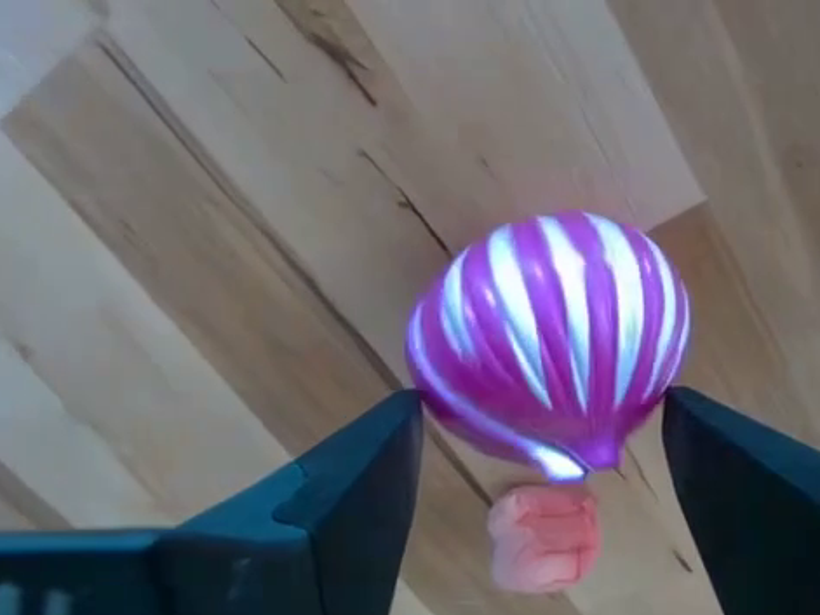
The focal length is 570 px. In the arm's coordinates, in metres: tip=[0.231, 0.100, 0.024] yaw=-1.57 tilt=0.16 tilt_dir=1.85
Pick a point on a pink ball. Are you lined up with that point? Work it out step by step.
Pink ball: pixel (549, 324)
Going straight down, the gripper lands at: (545, 412)
Offset right in the picture ≈ 0.000 m
Offset up in the picture ≈ 0.022 m
Picture right, in the arm's axes = (cos(yaw), sin(yaw)) = (cos(-1.57), sin(-1.57)) = (0.001, -1.000)
Picture up, in the arm's axes = (-sin(yaw), cos(yaw)) = (1.000, 0.001)
Move = offset right × picture right + offset up × picture up = 0.000 × (0.001, -1.000) + 0.022 × (1.000, 0.001) = (0.022, 0.000) m
New position = tip + move = (0.231, 0.100) + (0.022, 0.000) = (0.253, 0.100) m
Length of the move = √(0.022² + 0.000²) = 0.022 m
Lined up (within 0.02 m)? 0.022 ≥ 0.02, so no
